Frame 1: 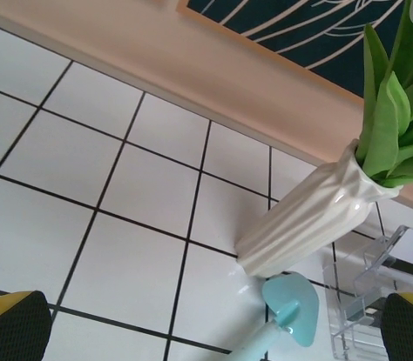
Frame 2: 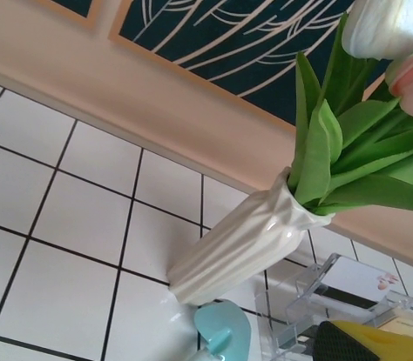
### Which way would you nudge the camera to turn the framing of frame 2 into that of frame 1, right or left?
left

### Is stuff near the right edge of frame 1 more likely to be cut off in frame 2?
no

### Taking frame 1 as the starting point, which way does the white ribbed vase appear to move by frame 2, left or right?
left

